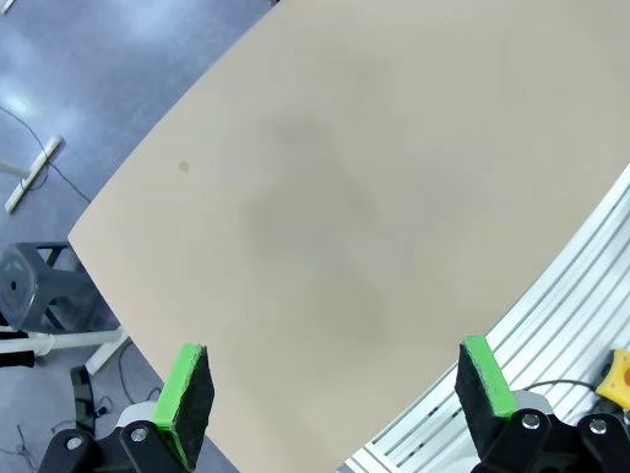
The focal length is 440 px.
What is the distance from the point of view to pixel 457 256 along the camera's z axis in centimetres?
57.5

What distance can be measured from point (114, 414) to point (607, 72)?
6.482 ft

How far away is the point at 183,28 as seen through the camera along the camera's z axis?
5.991 feet

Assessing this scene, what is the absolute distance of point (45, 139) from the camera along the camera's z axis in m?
1.95

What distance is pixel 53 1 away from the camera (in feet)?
7.00

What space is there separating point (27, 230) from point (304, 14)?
6.231ft

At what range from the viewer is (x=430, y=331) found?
0.57 m

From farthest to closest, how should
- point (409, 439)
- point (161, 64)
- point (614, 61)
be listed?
1. point (161, 64)
2. point (409, 439)
3. point (614, 61)

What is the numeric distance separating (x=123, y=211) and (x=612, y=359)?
87.2 cm

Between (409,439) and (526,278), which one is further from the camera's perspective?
(409,439)

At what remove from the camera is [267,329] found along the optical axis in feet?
2.05

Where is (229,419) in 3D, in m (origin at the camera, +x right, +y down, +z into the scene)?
(-0.129, 0.274, 0.621)

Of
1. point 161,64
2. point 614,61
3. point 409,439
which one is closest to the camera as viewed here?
point 614,61

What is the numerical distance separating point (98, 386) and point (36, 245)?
654 mm

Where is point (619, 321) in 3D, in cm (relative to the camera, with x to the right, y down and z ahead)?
(51.4, 14.7, 62.2)

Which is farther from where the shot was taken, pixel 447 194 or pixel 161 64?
pixel 161 64

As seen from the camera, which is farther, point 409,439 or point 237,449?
point 409,439

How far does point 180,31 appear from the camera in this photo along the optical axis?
5.990 feet

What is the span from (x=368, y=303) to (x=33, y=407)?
202.4 centimetres

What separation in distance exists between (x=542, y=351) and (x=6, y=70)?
2972mm

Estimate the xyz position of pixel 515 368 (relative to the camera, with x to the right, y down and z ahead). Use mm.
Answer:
(327, 218, 659)

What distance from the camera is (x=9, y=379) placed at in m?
1.83

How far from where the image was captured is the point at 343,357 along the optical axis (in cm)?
59.4
